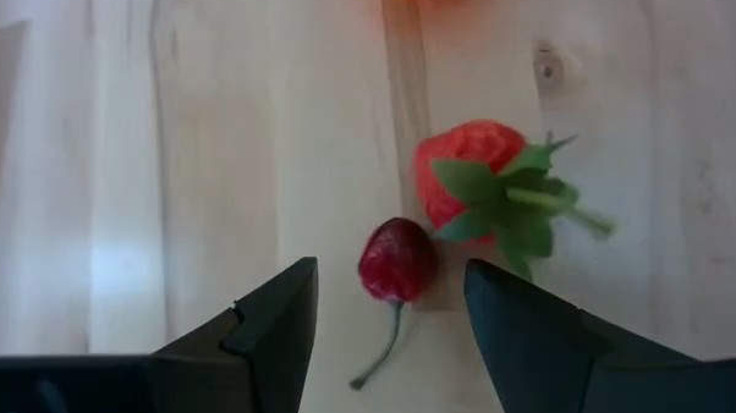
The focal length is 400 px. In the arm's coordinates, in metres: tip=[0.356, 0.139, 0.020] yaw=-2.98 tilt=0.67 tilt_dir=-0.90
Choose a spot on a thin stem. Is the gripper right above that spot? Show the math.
Thin stem: at (395, 326)
Going straight down, the gripper lands at: (393, 274)
Offset right in the picture ≈ -0.003 m
Offset up in the picture ≈ -0.015 m
Picture right, in the arm's axes = (cos(yaw), sin(yaw)) = (cos(-2.98), sin(-2.98)) = (-0.987, -0.161)
Picture up, in the arm's axes = (-sin(yaw), cos(yaw)) = (0.161, -0.987)
Move = offset right * picture right + offset up * picture up = -0.003 * (-0.987, -0.161) + (-0.015) * (0.161, -0.987) = (0.001, 0.015) m
Target = tip + move = (0.356, 0.139) + (0.001, 0.015) = (0.357, 0.154) m
Distance to move = sqrt(0.001^2 + 0.015^2) = 0.015 m
Lined up (within 0.02 m)? 0.015 < 0.02, so yes
